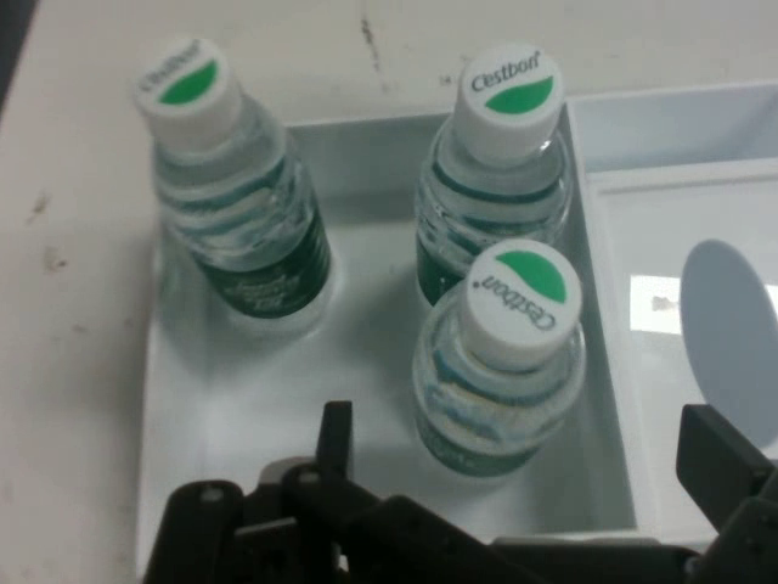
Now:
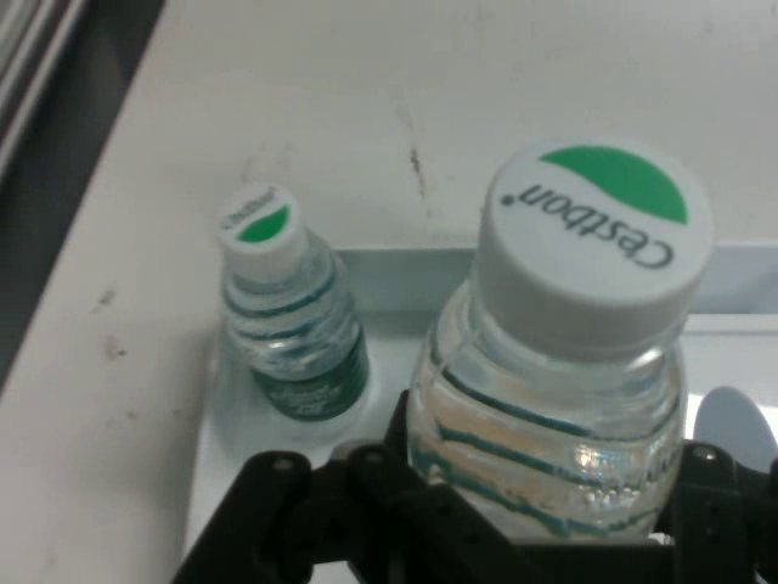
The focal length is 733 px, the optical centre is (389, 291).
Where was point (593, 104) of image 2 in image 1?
out of view
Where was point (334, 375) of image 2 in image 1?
[291, 262]
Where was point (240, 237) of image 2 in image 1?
[163, 99]
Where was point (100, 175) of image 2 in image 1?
[16, 71]
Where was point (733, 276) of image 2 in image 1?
[714, 129]
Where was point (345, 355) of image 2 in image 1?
[301, 239]
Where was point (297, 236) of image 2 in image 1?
[230, 97]
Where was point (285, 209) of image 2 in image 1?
[212, 64]
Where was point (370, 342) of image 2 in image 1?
[330, 230]
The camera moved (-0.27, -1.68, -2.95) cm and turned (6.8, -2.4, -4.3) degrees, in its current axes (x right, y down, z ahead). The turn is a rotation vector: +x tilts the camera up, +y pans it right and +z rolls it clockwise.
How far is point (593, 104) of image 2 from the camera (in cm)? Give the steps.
Match in image 1: out of view, so can't triangulate
Depth ~ 52.5 cm
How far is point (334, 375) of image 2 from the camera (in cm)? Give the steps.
Match in image 1: (291, 262)
Lens distortion: small
Corrected for the turn = (291, 262) rotated by (-6.8, 2.4, 4.3) degrees = (321, 343)
Disparity in y = 343 - 375 = -32 px
Pixels from centre = 343 - 291 = 52 px
Depth = (focal length * move down - pixels from centre * move ahead) / disparity = (733 * (-1.68) - 52 * (-2.95)) / (-32) = (-1231.44 - (-153.4)) / (-32) = -1078.04 / (-32) = 33.7 cm
